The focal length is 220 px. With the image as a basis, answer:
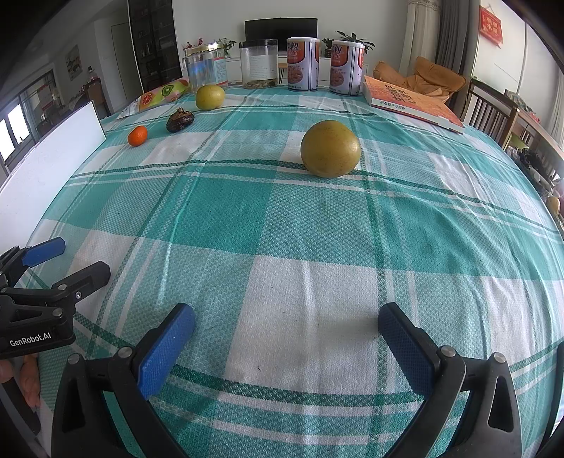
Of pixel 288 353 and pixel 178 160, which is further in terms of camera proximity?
pixel 178 160

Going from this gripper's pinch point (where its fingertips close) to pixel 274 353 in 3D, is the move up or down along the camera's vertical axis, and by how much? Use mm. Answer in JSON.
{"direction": "down", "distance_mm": 18}

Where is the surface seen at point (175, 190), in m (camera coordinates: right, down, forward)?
(-0.096, -0.046, 0.170)

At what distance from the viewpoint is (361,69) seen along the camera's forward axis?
0.30 m

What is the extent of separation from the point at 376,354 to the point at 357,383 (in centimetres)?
1.8

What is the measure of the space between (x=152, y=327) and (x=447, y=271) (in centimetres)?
19.3

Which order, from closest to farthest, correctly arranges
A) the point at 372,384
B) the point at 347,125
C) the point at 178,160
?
the point at 372,384, the point at 178,160, the point at 347,125

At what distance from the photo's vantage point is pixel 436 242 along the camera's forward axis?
0.442ft

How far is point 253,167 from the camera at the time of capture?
0.611 feet

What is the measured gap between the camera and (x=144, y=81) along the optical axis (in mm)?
2067

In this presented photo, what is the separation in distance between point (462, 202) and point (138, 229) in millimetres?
299

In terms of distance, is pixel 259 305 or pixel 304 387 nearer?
pixel 304 387

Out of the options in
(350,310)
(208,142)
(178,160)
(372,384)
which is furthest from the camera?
(208,142)

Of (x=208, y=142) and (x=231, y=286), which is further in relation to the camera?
(x=208, y=142)

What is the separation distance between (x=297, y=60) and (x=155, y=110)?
324 mm

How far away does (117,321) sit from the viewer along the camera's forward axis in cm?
10.0

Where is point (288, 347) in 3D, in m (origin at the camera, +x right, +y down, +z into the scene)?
(0.001, 0.052, 0.098)

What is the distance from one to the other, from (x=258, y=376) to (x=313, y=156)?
0.493 ft

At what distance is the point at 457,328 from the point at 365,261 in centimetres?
7.8

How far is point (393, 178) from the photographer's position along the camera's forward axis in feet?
0.59

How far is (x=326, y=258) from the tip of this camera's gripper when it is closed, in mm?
36

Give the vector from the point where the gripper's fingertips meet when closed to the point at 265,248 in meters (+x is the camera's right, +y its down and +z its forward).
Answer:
(-0.013, -0.032, 0.005)

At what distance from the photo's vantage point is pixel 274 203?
0.520ft

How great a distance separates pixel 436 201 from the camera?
161 mm

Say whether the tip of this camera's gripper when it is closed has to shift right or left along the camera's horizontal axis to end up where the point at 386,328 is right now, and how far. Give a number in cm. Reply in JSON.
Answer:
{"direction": "right", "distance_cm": 4.9}

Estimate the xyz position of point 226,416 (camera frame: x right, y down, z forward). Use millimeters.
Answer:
(-28, 83, 76)

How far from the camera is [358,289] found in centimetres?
11.7
